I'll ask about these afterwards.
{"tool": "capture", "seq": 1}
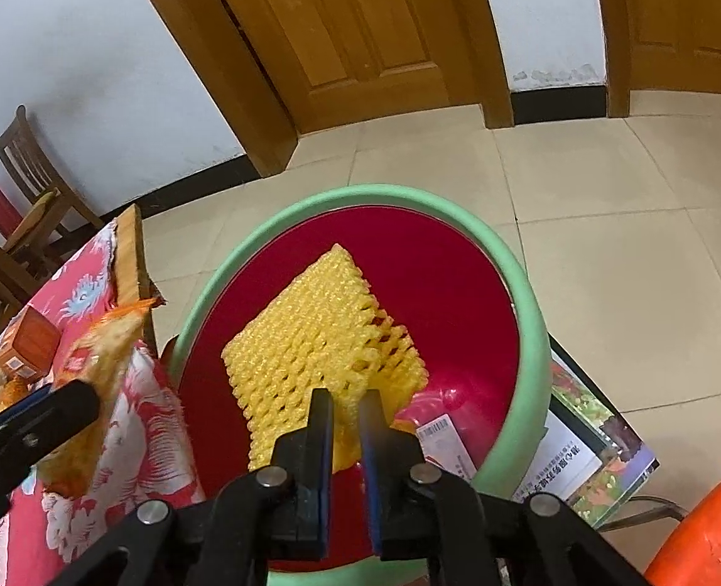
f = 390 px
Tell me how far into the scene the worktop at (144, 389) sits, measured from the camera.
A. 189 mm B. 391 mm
A

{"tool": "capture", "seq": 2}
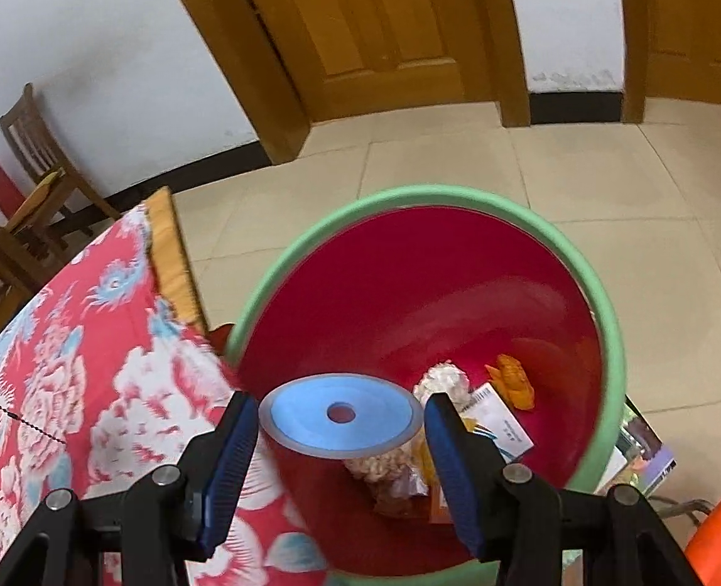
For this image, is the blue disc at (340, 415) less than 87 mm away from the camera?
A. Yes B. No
B

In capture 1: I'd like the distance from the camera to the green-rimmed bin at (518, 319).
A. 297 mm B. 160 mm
B

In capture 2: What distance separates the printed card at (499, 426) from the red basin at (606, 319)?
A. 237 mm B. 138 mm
A

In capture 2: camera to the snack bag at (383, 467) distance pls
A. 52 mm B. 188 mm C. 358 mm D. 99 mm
C

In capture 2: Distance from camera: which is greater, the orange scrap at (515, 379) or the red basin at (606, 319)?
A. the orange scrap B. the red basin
A

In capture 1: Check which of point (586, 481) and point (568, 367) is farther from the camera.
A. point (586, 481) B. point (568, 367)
B

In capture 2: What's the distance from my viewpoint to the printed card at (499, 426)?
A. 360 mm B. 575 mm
A

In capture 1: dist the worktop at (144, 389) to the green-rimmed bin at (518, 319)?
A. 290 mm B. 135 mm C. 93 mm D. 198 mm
D

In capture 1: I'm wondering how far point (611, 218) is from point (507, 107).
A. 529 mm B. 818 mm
A

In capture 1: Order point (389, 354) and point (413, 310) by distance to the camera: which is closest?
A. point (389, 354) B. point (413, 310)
A

